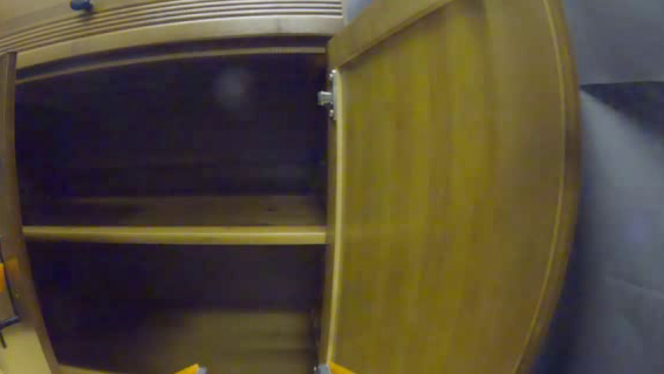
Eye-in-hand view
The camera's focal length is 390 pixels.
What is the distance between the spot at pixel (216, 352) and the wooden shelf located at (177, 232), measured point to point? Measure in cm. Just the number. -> 32.7
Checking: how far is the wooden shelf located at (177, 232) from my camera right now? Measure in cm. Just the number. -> 37.4
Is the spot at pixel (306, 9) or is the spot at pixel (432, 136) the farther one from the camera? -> spot at pixel (306, 9)
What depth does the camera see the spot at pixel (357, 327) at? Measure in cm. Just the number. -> 30.9
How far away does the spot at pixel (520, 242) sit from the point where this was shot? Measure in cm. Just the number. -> 12.2
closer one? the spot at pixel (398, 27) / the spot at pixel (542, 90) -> spot at pixel (542, 90)
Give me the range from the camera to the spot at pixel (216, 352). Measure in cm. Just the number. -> 56.2
